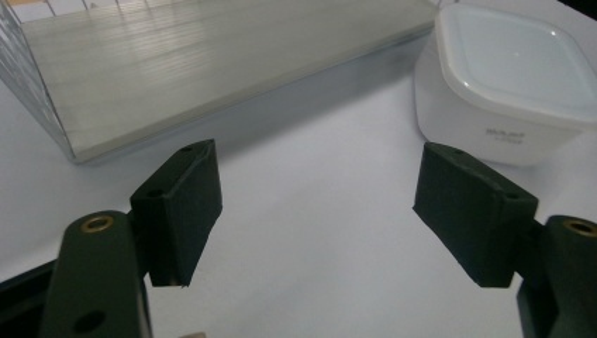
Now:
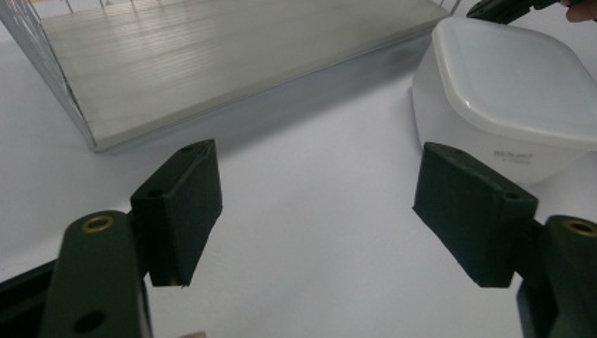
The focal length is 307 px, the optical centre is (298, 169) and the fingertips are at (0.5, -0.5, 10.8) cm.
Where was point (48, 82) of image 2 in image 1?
[16, 92]
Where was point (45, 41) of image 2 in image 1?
[25, 46]
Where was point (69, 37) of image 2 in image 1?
[50, 42]
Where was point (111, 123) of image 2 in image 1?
[92, 133]
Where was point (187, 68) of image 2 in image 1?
[177, 72]
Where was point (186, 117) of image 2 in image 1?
[174, 125]
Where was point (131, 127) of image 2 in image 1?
[113, 137]
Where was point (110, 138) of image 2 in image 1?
[90, 149]
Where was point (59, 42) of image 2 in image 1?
[40, 48]
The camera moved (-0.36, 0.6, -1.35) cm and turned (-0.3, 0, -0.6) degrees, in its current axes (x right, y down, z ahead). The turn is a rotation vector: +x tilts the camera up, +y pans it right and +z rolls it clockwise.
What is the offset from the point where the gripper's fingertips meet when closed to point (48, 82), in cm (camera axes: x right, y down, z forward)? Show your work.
Same point in image 1: (16, 92)
Lens distortion: small
Corrected for the turn = (16, 92) rotated by (0.3, 0, 0.6) degrees = (16, 87)
Disparity in x = 16 - 48 = -32 px
Pixels from centre = 16 - 298 = -282 px
Depth = (focal length · move right - pixels from centre · move ahead) / disparity = (307 · (-0.36) - (-282) · (-1.35)) / (-32) = (-110.52 - 380.7) / (-32) = -491.22 / (-32) = 15.4 cm
Right of the camera ≈ -12.7 cm
Down from the camera ≈ -4.4 cm
Offset = (right, down, depth) - fingertips = (-12.7, -4.4, 15.4) - (0.5, -0.5, 10.8) = (-13.2, -3.9, 4.6) cm
Between the fingers? no
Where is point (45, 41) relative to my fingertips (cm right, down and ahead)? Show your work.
Same point in image 1: (25, 46)
Lens distortion: small
Corrected for the turn = (25, 46) rotated by (0.3, 0, 0.6) degrees = (26, 41)
Disparity in x = 26 - 45 = -19 px
Pixels from centre = 26 - 298 = -272 px
Depth = (focal length · move right - pixels from centre · move ahead) / disparity = (307 · (-0.36) - (-272) · (-1.35)) / (-19) = (-110.52 - 367.2) / (-19) = -477.72 / (-19) = 25.1 cm
Right of the camera ≈ -20.9 cm
Down from the camera ≈ -10.6 cm
Offset = (right, down, depth) - fingertips = (-20.9, -10.6, 25.1) - (0.5, -0.5, 10.8) = (-21.4, -10.1, 14.3) cm
Between the fingers? no
